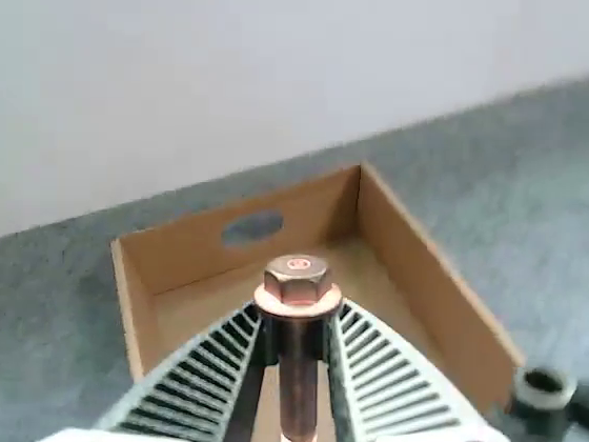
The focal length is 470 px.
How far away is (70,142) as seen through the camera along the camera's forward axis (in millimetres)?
419

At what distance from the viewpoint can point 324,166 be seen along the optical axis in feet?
1.66

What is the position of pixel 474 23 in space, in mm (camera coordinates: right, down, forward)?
(192, -210, 507)

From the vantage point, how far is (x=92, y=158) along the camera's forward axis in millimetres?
434

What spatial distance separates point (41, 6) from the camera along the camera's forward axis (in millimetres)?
356

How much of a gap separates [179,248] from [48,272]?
0.13 m

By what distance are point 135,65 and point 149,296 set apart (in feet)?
0.62

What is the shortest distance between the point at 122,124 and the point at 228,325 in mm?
356

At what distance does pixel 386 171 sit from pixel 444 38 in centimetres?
15.4

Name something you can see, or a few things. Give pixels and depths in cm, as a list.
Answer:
- copper bolt [296,287]: 11.9 cm

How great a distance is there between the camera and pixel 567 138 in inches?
20.14

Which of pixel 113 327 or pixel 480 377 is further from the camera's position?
pixel 113 327

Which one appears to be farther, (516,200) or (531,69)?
(531,69)

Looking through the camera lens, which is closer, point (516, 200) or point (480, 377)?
point (480, 377)

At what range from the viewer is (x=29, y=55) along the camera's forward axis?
37.0cm

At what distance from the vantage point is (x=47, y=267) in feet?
1.35

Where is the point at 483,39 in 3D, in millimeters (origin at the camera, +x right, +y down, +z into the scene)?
(208, -199, 523)

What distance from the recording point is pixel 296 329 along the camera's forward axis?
118 millimetres
